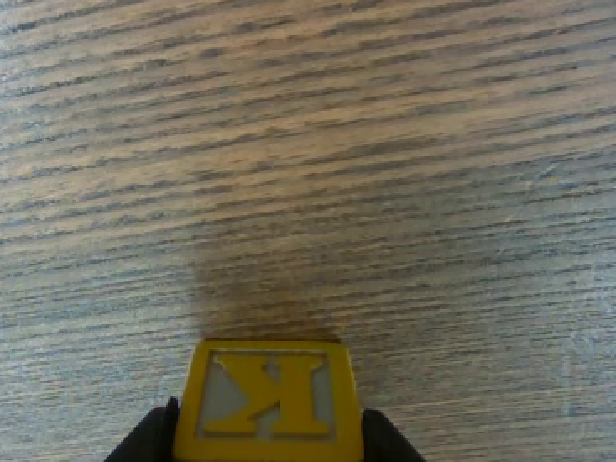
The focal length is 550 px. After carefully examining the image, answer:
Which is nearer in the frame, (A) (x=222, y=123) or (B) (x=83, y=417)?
(A) (x=222, y=123)

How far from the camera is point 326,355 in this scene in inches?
3.88

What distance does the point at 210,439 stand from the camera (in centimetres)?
8.1

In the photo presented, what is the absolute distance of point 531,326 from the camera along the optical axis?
0.11 m

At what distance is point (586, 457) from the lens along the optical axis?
123 millimetres

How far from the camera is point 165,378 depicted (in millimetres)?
111

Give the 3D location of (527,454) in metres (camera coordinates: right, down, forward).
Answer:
(0.048, 0.049, 0.122)

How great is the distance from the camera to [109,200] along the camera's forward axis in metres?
0.09

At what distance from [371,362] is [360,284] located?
18 mm

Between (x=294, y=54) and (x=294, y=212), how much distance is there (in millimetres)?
27

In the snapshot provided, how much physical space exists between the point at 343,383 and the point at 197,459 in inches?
1.06

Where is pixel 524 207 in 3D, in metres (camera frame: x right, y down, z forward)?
(0.037, -0.004, 0.097)

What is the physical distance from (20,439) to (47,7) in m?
0.09

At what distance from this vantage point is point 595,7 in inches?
3.29

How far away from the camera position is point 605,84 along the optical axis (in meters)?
0.09

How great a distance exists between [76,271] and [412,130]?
0.216ft

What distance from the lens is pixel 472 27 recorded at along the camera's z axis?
0.276 feet

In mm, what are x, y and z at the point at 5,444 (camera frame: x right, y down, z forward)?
(-69, 48, 117)

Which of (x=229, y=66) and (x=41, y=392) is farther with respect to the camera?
(x=41, y=392)

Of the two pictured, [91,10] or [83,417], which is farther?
[83,417]

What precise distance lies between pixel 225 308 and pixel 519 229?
55 mm
